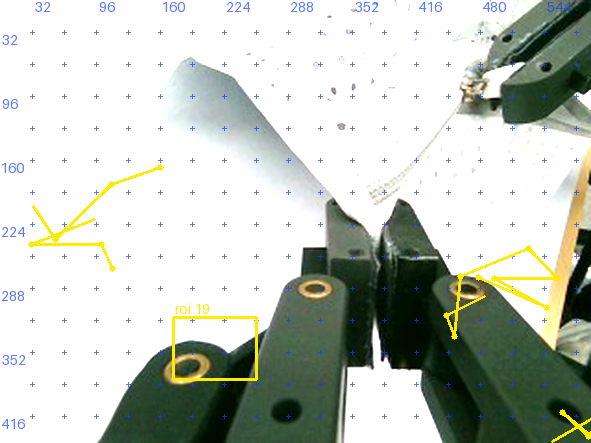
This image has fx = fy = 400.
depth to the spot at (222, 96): 0.182 m.
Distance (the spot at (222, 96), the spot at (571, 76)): 0.134 m.
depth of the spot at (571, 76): 0.110 m.
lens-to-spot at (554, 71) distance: 0.107 m.
